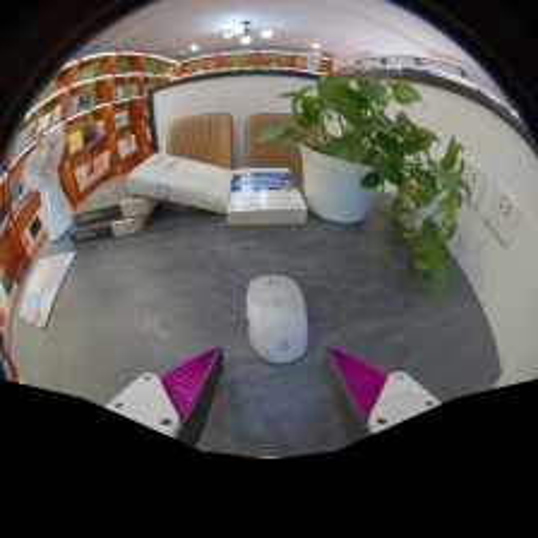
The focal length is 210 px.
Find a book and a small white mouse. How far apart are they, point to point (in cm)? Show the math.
Book: at (255, 195), depth ≈ 38.1 cm
Small white mouse: at (275, 306), depth ≈ 20.8 cm
Gap in the image plane ≈ 17.8 cm
Depth gap = 38.1 − 20.8 = 17.3 cm
Total distance = √(gap in the image plane² + depth gap²) = √(17.8² + 17.3²) = 24.8 cm
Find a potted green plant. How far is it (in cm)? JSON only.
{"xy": [351, 150], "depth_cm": 21.6}
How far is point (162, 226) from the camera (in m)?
0.36
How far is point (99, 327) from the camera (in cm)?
20.8
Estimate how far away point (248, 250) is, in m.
0.32
